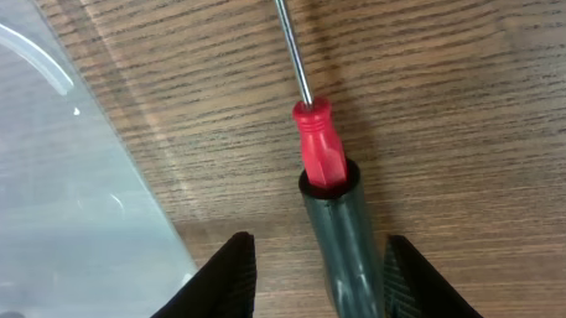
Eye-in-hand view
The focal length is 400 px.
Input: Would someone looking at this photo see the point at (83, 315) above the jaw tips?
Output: no
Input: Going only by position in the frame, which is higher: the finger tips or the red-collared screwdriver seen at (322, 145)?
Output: the red-collared screwdriver seen at (322, 145)
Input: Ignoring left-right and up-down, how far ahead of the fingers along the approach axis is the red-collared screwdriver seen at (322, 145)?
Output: 1.8 centimeters
